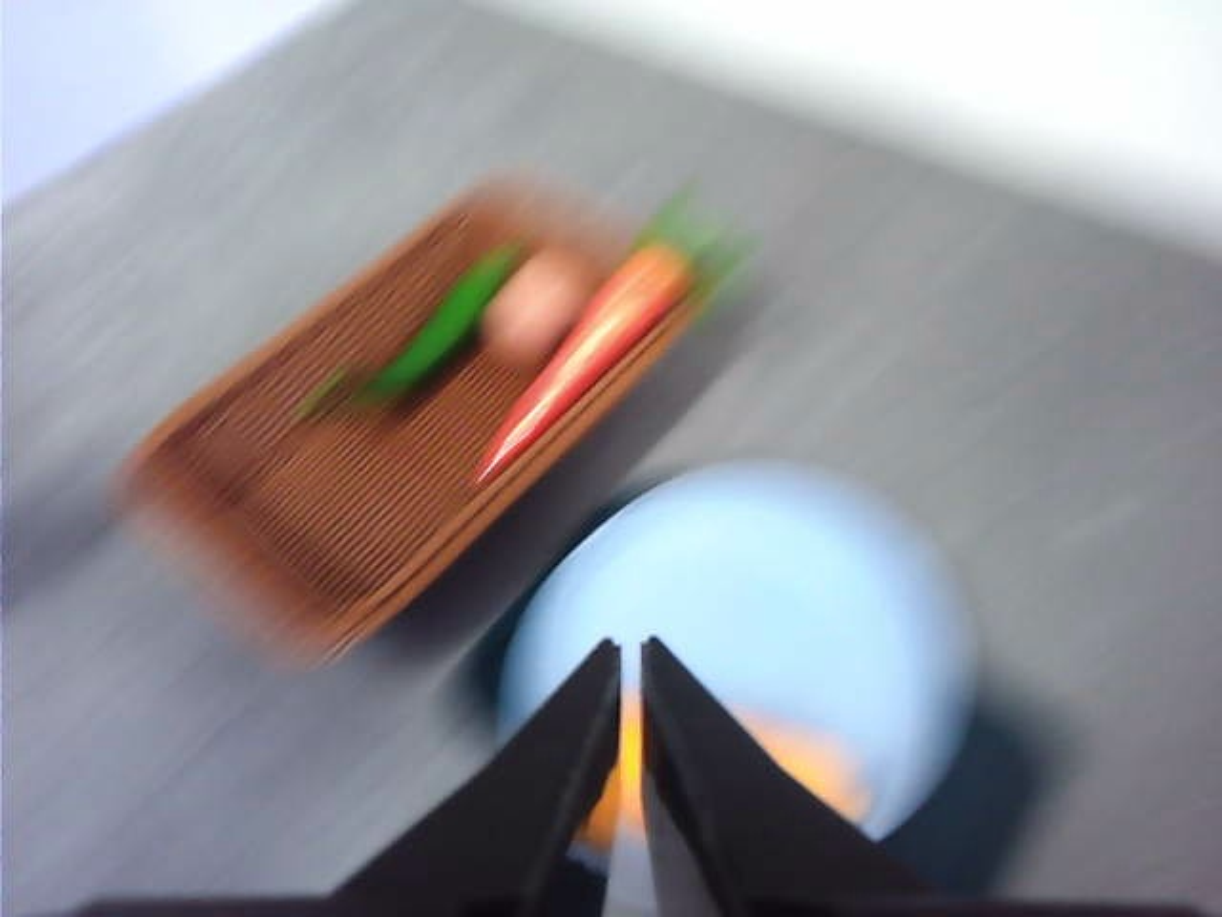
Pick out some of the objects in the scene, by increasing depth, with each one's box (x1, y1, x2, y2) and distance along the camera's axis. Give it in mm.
1. light blue plate: [500, 462, 972, 837]; 453 mm
2. orange carrot: [475, 243, 695, 483]; 486 mm
3. brown tray: [124, 183, 695, 661]; 494 mm
4. brown egg: [481, 248, 596, 367]; 536 mm
5. green chili pepper: [298, 245, 521, 416]; 550 mm

